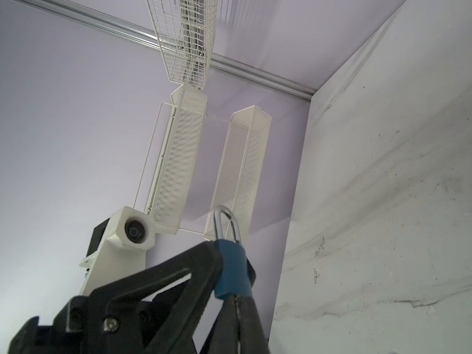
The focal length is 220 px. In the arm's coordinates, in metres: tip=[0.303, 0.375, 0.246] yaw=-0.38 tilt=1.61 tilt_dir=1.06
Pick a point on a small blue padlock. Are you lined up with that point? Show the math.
Small blue padlock: pixel (233, 284)
Where the gripper would land, going straight down: (234, 309)
Error right in the picture ~ 0.005 m
Error up in the picture ~ 0.006 m
Picture right, in the arm's axes = (cos(yaw), sin(yaw)) = (cos(-0.38), sin(-0.38)) = (0.929, -0.371)
Picture up, in the arm's axes = (-sin(yaw), cos(yaw)) = (0.371, 0.929)
Move = error right * picture right + error up * picture up = 0.005 * (0.929, -0.371) + 0.006 * (0.371, 0.929) = (0.007, 0.004) m
Goal = tip + move = (0.303, 0.375) + (0.007, 0.004) = (0.310, 0.379) m
Length of the move = sqrt(0.007**2 + 0.004**2) = 0.008 m
Lined up (within 0.02 m)? 0.008 < 0.02, so yes
